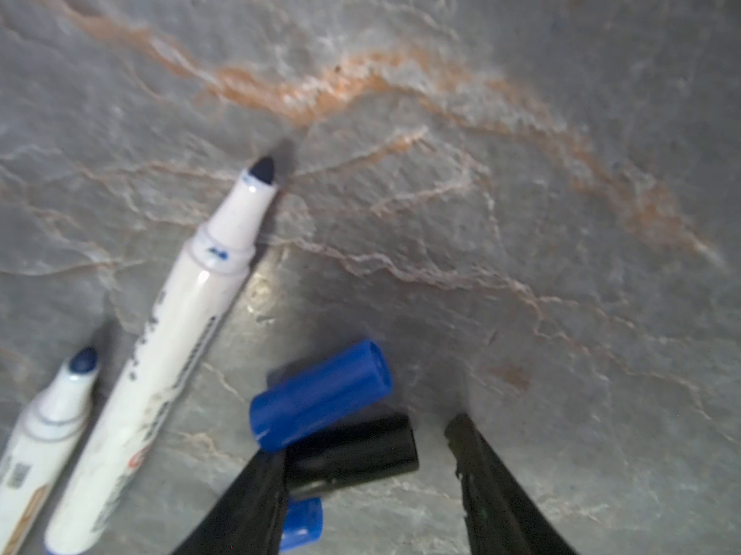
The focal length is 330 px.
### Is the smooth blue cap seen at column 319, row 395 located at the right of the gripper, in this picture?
No.

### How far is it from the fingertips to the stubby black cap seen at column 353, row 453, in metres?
About 0.009 m from the stubby black cap seen at column 353, row 453.

